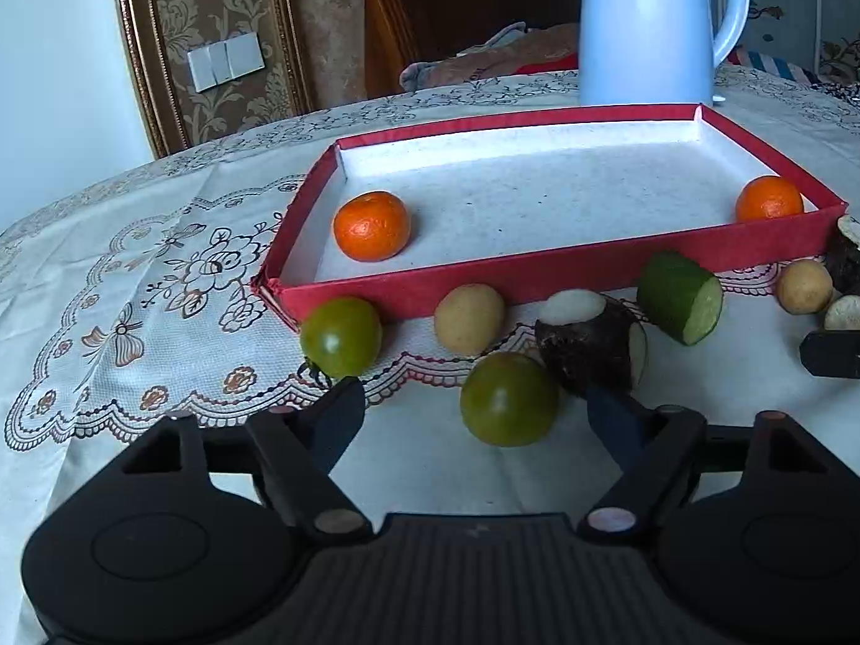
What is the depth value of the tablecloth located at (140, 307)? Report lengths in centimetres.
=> 23.9 cm.
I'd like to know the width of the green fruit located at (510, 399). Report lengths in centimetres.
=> 3.4 cm.
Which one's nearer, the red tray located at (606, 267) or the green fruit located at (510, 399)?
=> The green fruit.
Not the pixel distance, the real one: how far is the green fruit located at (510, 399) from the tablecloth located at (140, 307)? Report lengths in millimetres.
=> 244 mm.
